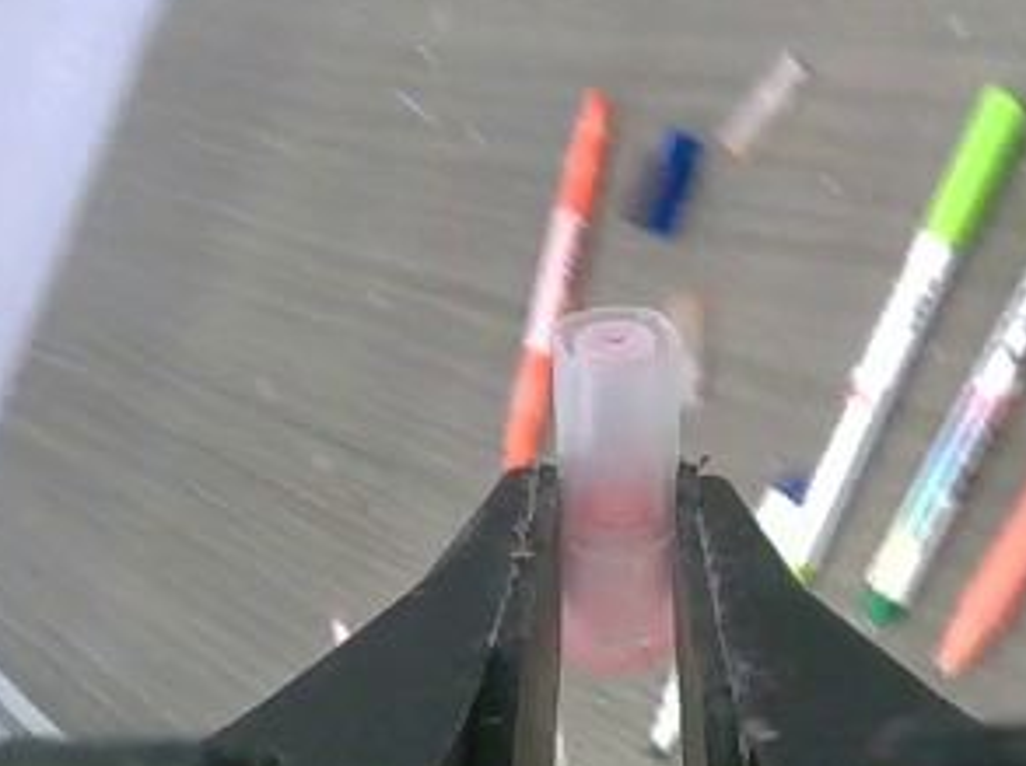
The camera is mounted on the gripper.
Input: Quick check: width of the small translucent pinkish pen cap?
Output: 11 millimetres.
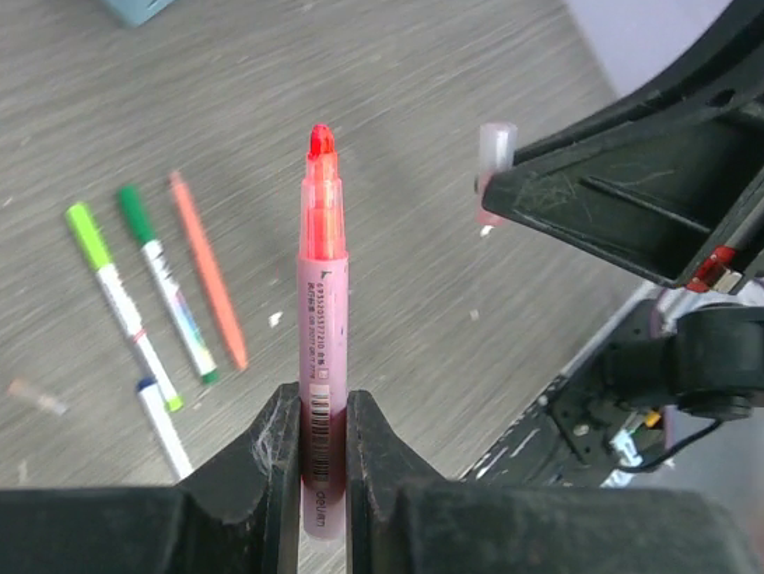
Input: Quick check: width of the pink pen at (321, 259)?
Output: 10 millimetres.
